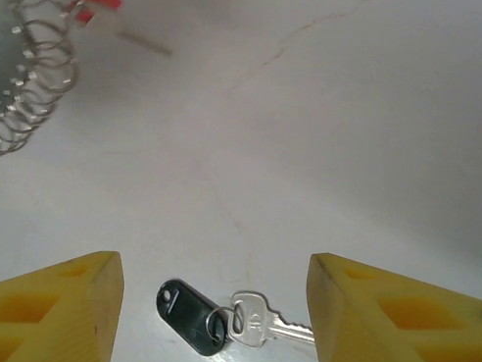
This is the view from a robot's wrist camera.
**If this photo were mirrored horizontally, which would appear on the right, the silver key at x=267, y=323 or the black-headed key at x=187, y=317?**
the black-headed key

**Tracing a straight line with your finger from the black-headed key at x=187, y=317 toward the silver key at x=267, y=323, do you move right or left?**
right

